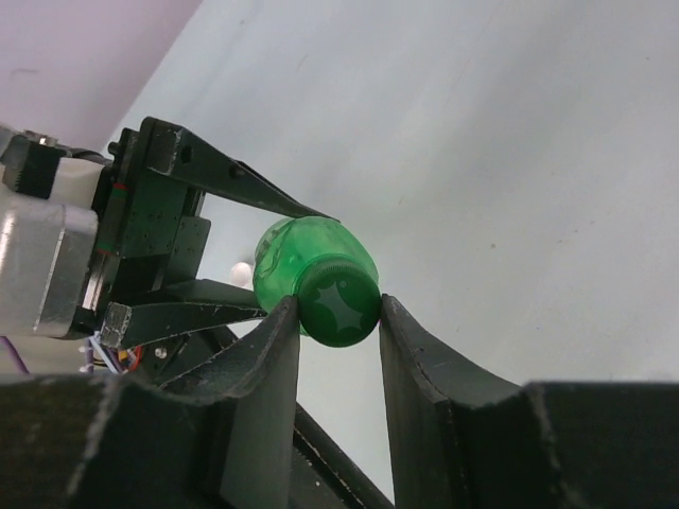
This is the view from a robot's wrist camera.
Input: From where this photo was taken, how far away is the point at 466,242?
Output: The point at 466,242 appears at a camera distance of 15.9 inches.
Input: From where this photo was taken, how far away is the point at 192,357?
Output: The point at 192,357 appears at a camera distance of 19.7 inches.
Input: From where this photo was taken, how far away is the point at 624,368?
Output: The point at 624,368 appears at a camera distance of 13.0 inches.
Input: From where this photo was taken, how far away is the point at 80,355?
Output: The point at 80,355 appears at a camera distance of 23.0 inches.
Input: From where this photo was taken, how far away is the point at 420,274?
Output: The point at 420,274 appears at a camera distance of 16.3 inches.
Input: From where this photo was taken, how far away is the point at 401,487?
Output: The point at 401,487 appears at a camera distance of 4.1 inches.
